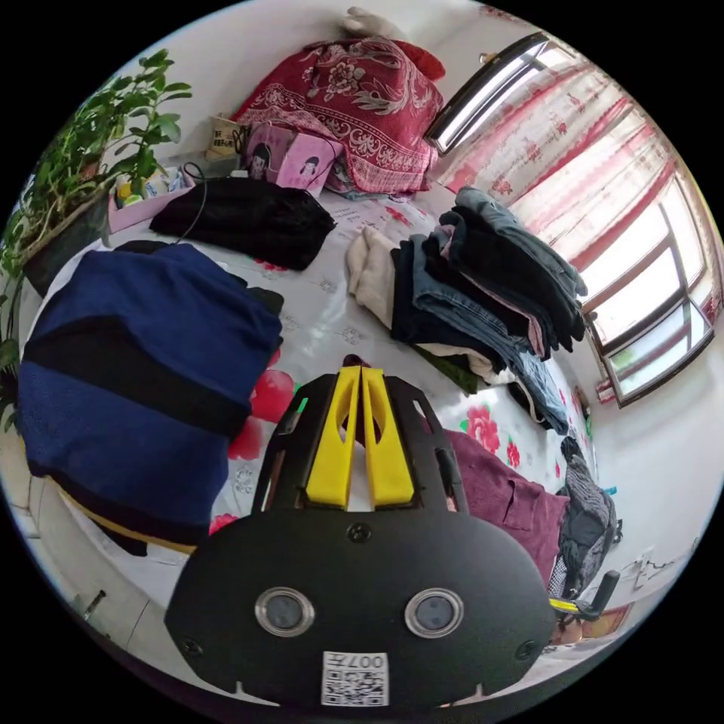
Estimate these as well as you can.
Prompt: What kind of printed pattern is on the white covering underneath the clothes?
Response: Floral

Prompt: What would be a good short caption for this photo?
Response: A robot gripper reaches over a bright surface covered with piles of clothes, near a leafy plant and a window.

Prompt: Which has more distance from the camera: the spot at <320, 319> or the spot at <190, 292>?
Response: the spot at <320, 319>

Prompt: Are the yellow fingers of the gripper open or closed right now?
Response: The gripper looks closed, or very nearly so, with its yellow fingertips close together.

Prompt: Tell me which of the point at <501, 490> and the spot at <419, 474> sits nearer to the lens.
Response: the spot at <419, 474>

